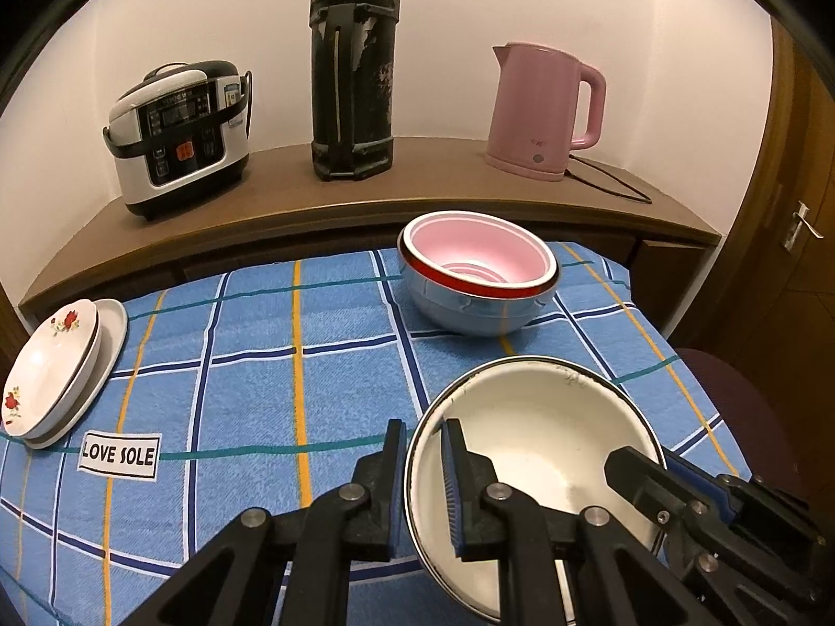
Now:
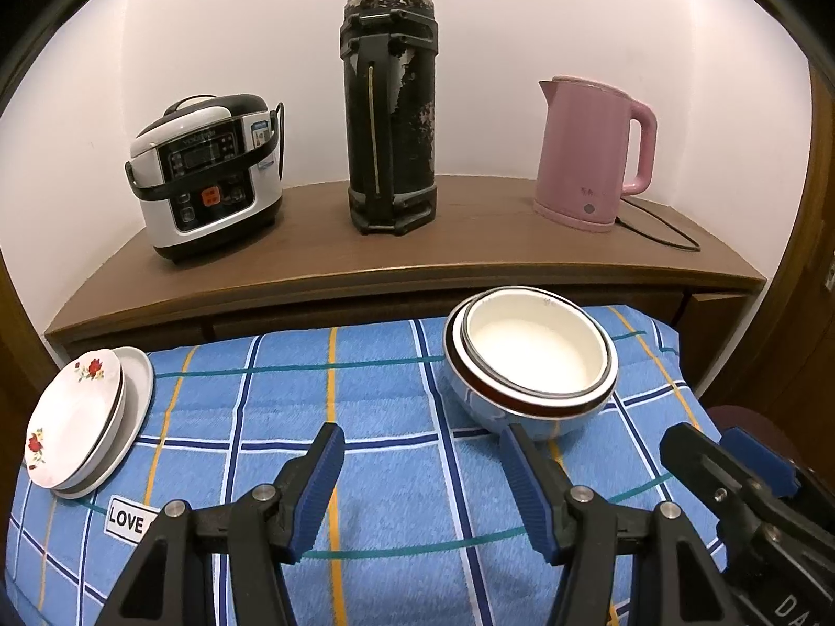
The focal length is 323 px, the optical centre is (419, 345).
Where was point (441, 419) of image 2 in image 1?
[399, 323]
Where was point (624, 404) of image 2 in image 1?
[574, 317]
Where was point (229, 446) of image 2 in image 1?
[200, 364]
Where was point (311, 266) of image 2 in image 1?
[277, 206]
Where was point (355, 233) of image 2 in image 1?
[317, 181]
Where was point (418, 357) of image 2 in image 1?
[376, 277]
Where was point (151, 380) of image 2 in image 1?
[124, 323]
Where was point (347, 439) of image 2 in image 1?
[312, 345]
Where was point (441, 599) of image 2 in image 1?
hidden
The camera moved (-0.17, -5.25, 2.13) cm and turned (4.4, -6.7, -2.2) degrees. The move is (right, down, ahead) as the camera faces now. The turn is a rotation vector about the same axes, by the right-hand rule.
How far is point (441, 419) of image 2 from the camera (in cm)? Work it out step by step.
Same point in image 1: (399, 323)
Lens distortion: small
Without the rotation = (399, 323) rotated by (-4.4, 6.7, 2.2) degrees = (437, 348)
Parallax in y = 348 - 419 = -71 px
Pixels from centre = 348 - 345 = 3 px
Depth = (focal length × move down - pixels from centre × move ahead) / parallax = (323 × (-5.25) - 3 × 2.13) / (-71) = (-1695.75 - 6.39) / (-71) = -1702.14 / (-71) = 24.0 cm
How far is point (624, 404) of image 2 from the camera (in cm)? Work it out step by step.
Same point in image 1: (574, 317)
Lens distortion: too large to triangulate
Depth by eye ≈ 24.0 cm
